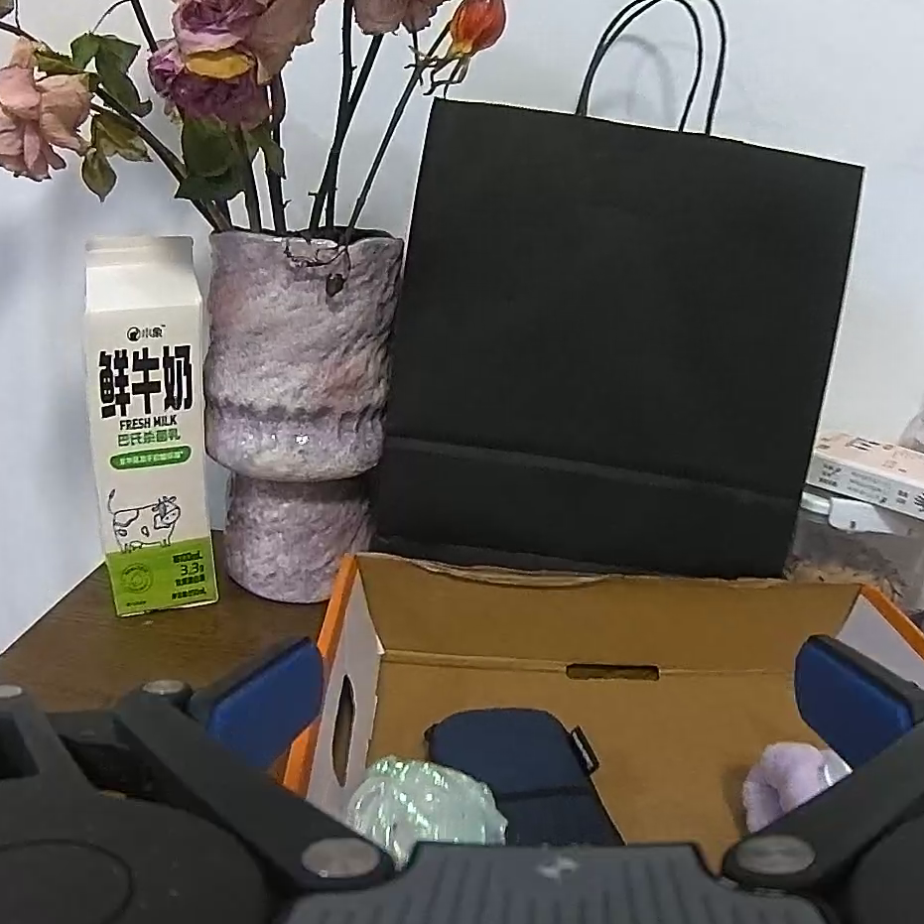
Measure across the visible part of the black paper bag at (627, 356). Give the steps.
Real size ≈ 25.0 cm
Endpoints: (396, 319), (824, 388)
Size in pixels = sqrt((824 - 396)^2 + (388 - 319)^2) = 434 px
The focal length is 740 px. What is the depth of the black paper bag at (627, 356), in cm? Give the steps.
Depth = focal length * real size / size in pixels = 740 * 25.0 / 434 = 42.6 cm
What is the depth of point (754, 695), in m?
0.44
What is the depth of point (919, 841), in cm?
5.7
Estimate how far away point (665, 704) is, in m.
0.42
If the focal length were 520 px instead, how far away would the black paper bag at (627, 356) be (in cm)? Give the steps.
Depth = focal length * real size / size in pixels = 520 * 25.0 / 434 = 30.0 cm
